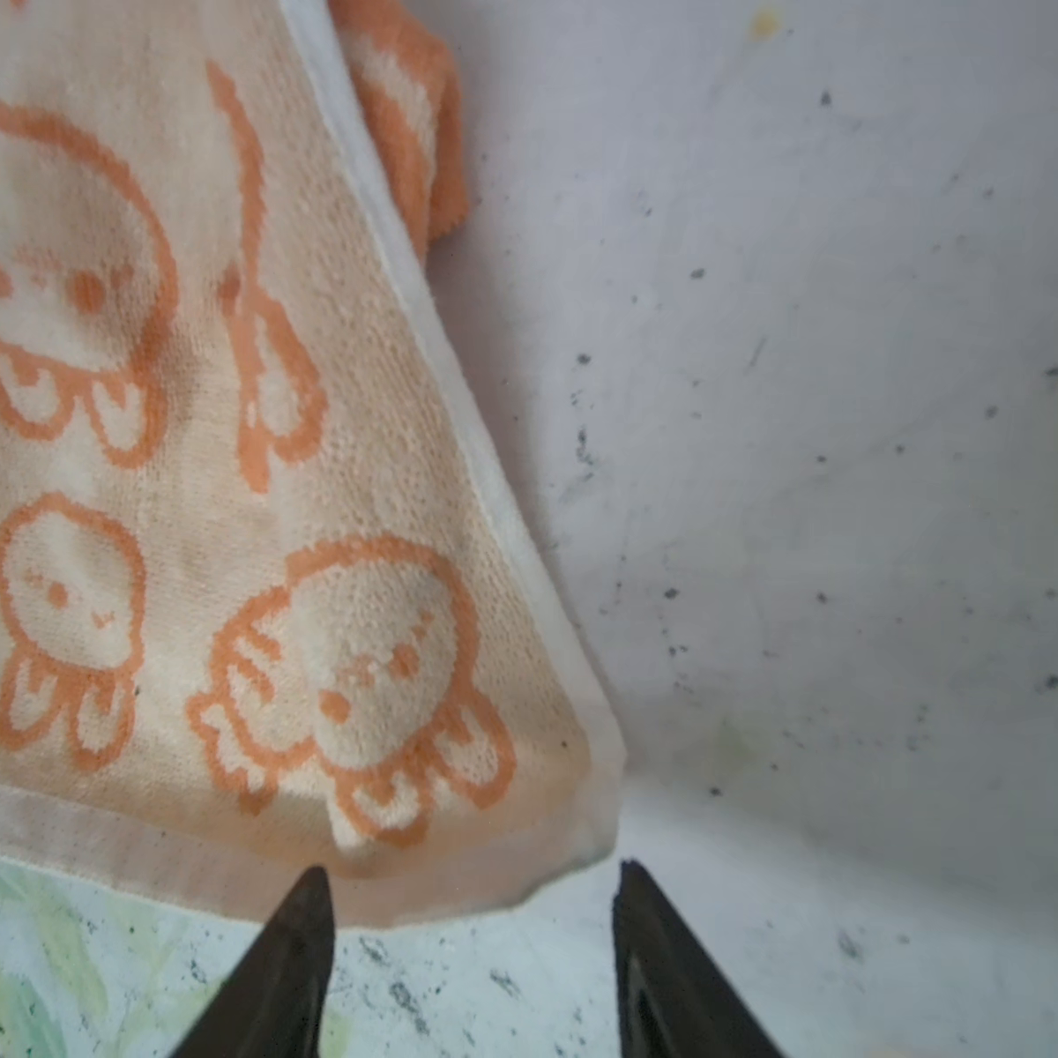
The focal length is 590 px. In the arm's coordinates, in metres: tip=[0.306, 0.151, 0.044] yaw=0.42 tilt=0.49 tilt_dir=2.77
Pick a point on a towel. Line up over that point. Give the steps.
Towel: at (133, 614)
Spot straight below the gripper: (519, 802)
Gap right in the picture: about -0.098 m
Gap up in the picture: about 0.030 m
Picture right, in the arm's axes = (cos(yaw), sin(yaw)) = (cos(0.42), sin(0.42)) = (0.913, 0.408)
Picture up, in the arm's axes = (-sin(yaw), cos(yaw)) = (-0.408, 0.913)
Move = gap right * picture right + gap up * picture up = -0.098 * (0.913, 0.408) + 0.030 * (-0.408, 0.913) = (-0.102, -0.013) m
New position = tip + move = (0.306, 0.151) + (-0.102, -0.013) = (0.204, 0.138) m
Length of the move = sqrt((-0.102)^2 + (-0.013)^2) = 0.103 m
Lined up to begin with (within 0.02 m)? 0.103 >= 0.02, so no
